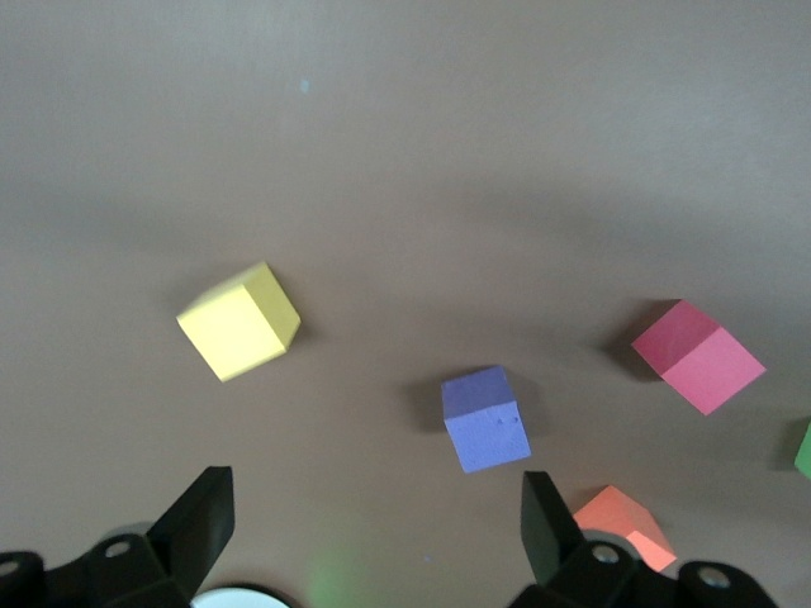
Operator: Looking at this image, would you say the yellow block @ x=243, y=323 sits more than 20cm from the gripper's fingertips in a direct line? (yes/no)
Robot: Yes.
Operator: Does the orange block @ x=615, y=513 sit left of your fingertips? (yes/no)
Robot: No.
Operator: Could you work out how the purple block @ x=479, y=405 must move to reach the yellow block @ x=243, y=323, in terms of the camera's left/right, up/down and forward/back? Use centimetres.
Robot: 18.6cm left / 7.0cm up / 3.5cm back.
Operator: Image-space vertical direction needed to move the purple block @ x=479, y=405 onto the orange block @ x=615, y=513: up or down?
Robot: Down.
